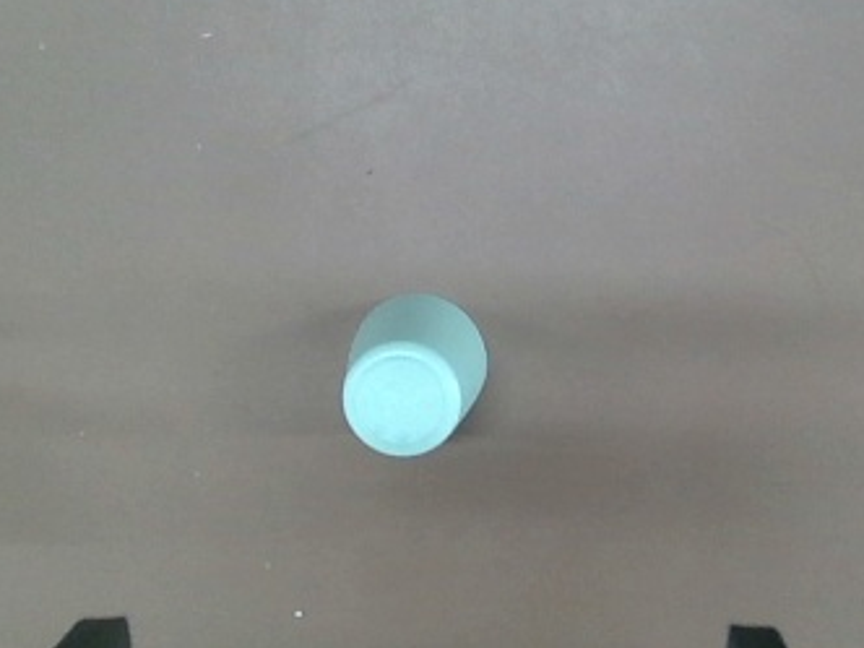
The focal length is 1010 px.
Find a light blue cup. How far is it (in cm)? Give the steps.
Position in the image: (415, 376)
Opposite edges: (353, 346), (472, 405)
Apparent size = sqrt((472 - 353)**2 + (405 - 346)**2) = 133 px
True size ~ 6.3 cm
Distance from the camera = focal length * true size / apparent size = 1010 * 6.3 / 133 = 47.8 cm
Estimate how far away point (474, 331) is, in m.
0.54
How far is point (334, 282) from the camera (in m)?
0.55
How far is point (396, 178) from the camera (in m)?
0.54
